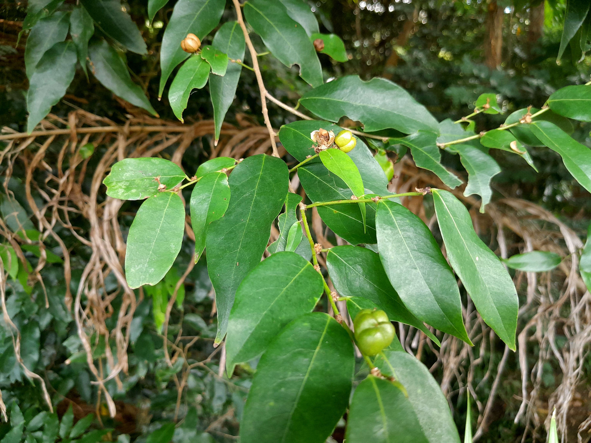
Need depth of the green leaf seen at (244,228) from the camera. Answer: Looks like 147mm.
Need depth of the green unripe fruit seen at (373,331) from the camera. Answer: Looks like 112mm.
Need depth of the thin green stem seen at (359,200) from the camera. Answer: Looks like 144mm.
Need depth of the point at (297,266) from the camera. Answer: Looks like 132mm.
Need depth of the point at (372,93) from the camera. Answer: Looks like 207mm.
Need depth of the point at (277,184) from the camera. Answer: Looks like 155mm.
